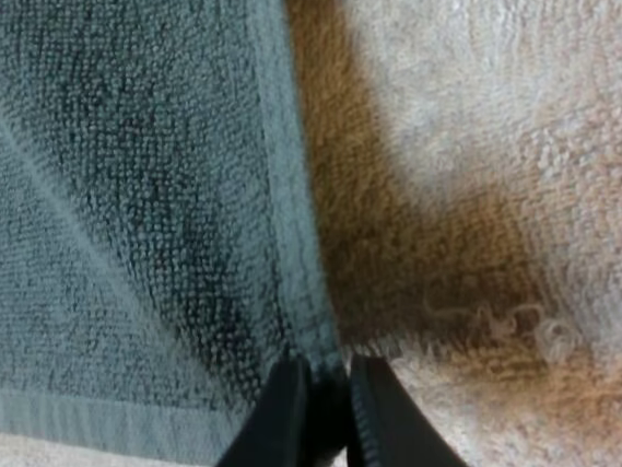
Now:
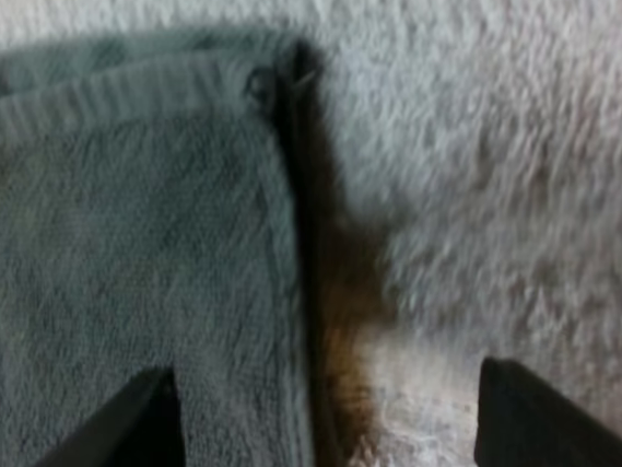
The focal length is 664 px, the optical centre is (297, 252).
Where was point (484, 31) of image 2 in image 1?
out of view
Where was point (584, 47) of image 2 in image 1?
out of view
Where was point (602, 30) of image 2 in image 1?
out of view
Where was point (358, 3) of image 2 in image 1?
out of view
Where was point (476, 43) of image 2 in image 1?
out of view
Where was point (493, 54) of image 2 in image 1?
out of view
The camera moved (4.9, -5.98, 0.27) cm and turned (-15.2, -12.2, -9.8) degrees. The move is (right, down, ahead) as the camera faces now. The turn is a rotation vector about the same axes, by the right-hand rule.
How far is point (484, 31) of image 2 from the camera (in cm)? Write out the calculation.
Match in image 1: out of view, so can't triangulate
Estimated depth ≈ 11.5 cm
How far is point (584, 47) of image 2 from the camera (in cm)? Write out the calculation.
Match in image 1: out of view, so can't triangulate
Estimated depth ≈ 10.6 cm
